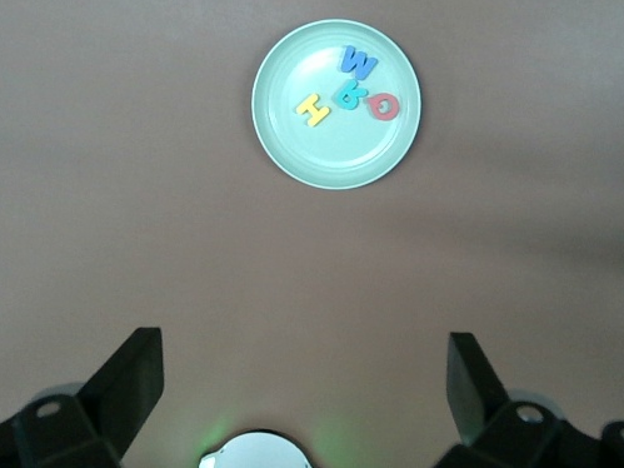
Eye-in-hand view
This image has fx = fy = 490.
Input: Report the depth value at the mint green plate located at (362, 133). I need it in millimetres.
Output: approximately 595 millimetres
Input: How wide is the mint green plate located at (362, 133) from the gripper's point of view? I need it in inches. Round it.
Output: approximately 8 inches
